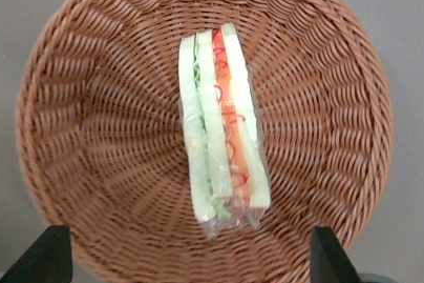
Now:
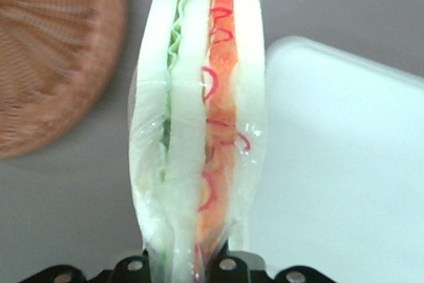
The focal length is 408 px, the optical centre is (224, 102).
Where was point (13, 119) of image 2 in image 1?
[209, 261]
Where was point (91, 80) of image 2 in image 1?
hidden
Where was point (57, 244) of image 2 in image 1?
out of view
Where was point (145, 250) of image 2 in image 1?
on the gripper
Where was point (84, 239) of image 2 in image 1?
out of view
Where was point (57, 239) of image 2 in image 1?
out of view
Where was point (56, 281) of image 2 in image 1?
on the gripper
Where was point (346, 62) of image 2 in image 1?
out of view
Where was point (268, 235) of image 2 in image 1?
out of view
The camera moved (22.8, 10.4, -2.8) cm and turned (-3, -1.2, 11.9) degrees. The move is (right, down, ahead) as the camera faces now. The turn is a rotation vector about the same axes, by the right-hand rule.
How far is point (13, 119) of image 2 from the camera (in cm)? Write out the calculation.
Same point in image 1: (209, 261)
Lens distortion: small
With the camera's turn undone = (209, 261) rotated by (3, 1.2, -11.9) degrees = (248, 236)
Parallax in x = 248 - 13 = 235 px
Pixels from centre = 248 - 224 = 24 px
Depth = (focal length * move right - pixels from centre * move ahead) / parallax = (408 * 22.8 - 24 * (-2.8)) / 235 = (9302.4 - (-67.2)) / 235 = 9369.6 / 235 = 39.9 cm
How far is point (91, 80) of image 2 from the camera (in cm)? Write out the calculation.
Same point in image 1: hidden, so can't triangulate
Estimated depth ≈ 35.9 cm
